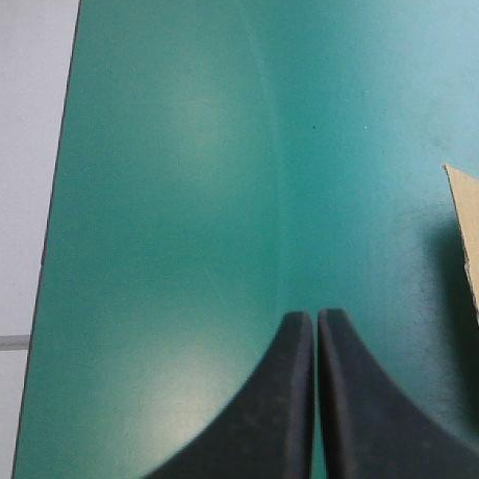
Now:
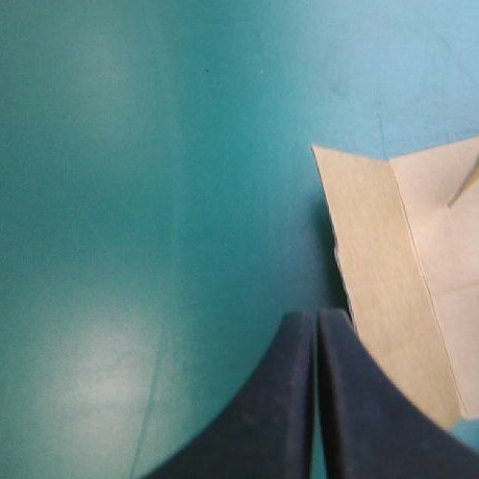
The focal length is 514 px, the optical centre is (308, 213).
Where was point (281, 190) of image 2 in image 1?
[384, 240]
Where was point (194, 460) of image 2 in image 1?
on the gripper
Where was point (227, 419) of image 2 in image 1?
on the gripper
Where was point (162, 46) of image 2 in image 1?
[274, 106]
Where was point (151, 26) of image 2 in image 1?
[265, 88]
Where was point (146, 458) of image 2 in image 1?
out of view
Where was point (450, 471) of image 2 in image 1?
on the gripper
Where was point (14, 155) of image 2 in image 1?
[142, 205]
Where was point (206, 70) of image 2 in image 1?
[314, 127]
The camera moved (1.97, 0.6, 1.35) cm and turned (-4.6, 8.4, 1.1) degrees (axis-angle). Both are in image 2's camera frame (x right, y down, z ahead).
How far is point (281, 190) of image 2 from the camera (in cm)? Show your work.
In image 1: (384, 240)
Lens distortion: small
With the camera's turn undone = (384, 240) rotated by (4.6, -8.4, -1.1) degrees = (308, 198)
Parallax in x = 308 − 281 = 27 px
Pixels from centre = 308 − 308 = 0 px
Depth = (focal length × move right − pixels from centre × move ahead) ÷ parallax = (514 × 1.97 − 0 × 1.35) ÷ 27 = (1012.58 − 0) ÷ 27 = 1012.58 ÷ 27 = 37.5 cm
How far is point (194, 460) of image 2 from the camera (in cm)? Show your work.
In image 1: it moves with the camera, so can't triangulate
Depth ≈ 6.4 cm
